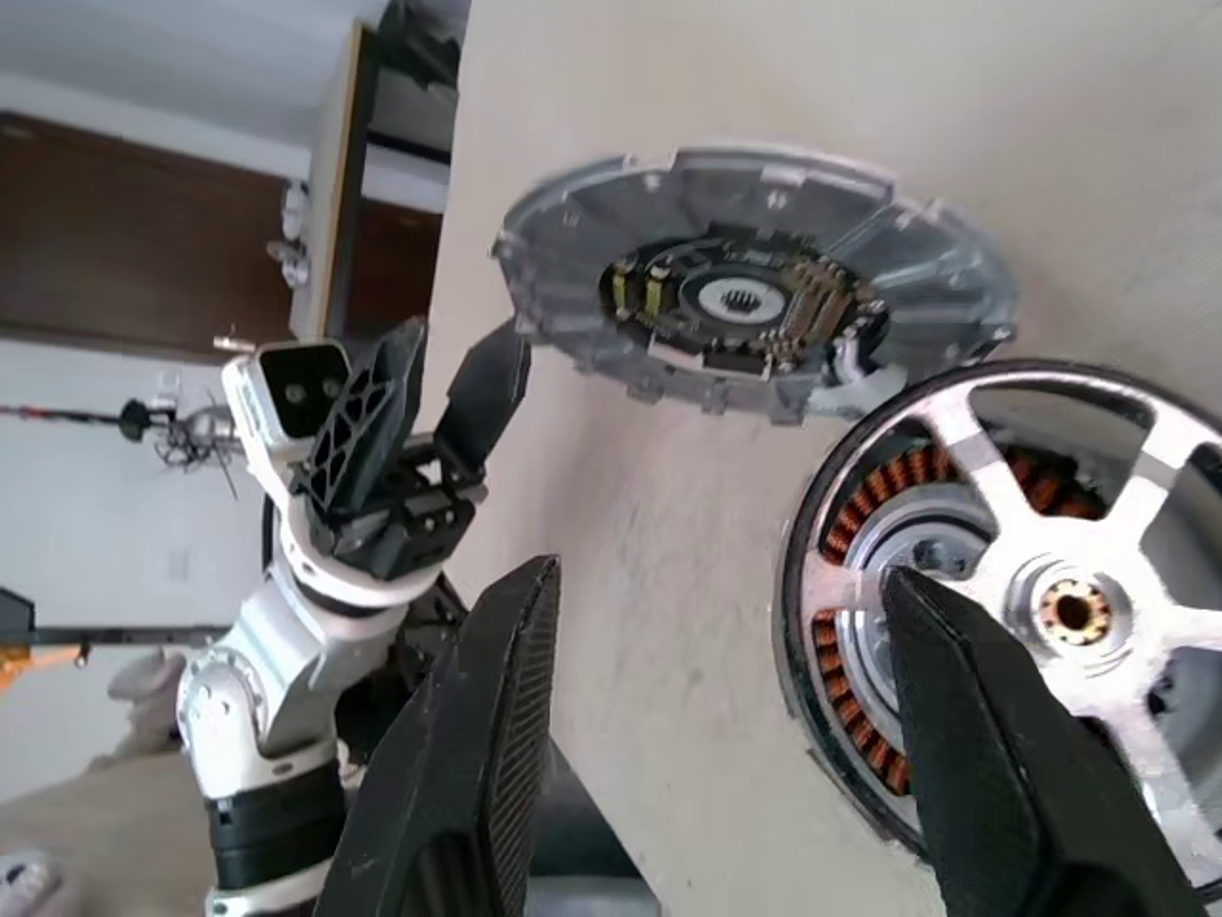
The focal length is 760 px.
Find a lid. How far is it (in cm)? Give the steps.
Position in the image: (766, 281)
Opposite edges: (495, 255), (1015, 312)
Apparent size = √((1015 − 495)² + (312 − 255)²) = 523 px
Physical size ≈ 9.2 cm
Depth = focal length × physical size / apparent size = 760 × 9.2 / 523 = 13.4 cm
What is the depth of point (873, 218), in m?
0.110
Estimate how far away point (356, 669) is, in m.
0.304
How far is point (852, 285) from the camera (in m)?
0.132
